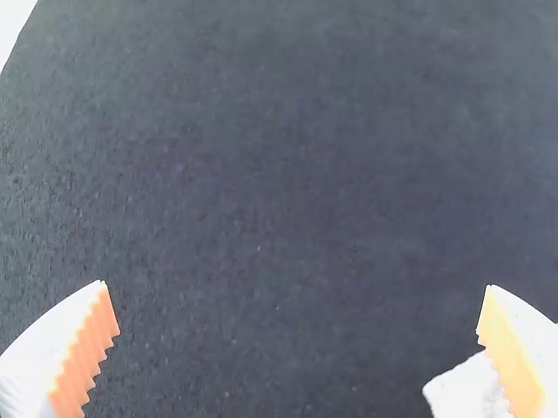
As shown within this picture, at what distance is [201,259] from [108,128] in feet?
0.406

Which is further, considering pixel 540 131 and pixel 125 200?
pixel 540 131

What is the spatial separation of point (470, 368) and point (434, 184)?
0.455ft

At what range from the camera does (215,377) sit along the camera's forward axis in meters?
0.249

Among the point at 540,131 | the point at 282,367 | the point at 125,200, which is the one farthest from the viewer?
the point at 540,131

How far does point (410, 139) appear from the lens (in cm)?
35.7

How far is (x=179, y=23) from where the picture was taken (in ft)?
1.252

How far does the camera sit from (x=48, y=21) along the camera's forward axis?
366 mm

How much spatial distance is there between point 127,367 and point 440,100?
0.320 m

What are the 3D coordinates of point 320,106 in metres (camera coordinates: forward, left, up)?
(0.357, -0.015, 0.084)

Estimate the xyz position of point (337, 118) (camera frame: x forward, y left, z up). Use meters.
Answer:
(0.354, -0.028, 0.074)

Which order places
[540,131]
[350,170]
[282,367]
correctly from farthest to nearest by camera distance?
[540,131] > [350,170] > [282,367]

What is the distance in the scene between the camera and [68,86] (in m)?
0.328

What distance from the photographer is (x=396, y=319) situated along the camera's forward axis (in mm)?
284

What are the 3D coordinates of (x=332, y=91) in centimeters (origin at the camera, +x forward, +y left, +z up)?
(36.8, -2.5, 10.0)

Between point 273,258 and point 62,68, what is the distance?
0.790ft

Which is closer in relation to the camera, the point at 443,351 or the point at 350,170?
the point at 443,351

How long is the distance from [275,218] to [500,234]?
0.544 feet

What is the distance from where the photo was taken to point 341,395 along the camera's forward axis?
25.5 cm

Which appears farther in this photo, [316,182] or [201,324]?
[316,182]

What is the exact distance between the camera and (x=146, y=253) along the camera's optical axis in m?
0.276

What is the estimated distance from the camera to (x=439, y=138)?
36.5 cm

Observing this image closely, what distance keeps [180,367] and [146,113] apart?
0.183 meters
